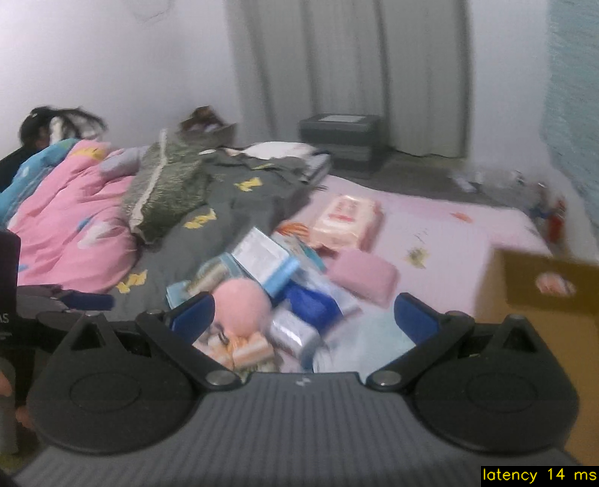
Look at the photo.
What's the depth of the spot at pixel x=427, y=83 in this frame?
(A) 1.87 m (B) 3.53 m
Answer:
(A) 1.87 m
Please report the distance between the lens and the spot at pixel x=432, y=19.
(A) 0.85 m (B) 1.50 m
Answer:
(B) 1.50 m
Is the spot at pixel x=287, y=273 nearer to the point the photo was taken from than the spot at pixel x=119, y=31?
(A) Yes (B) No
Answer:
(A) Yes
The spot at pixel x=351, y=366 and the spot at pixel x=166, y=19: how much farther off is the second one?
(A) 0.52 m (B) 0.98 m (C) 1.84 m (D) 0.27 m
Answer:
(C) 1.84 m
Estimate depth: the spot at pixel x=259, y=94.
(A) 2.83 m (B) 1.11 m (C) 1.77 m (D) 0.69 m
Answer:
(A) 2.83 m
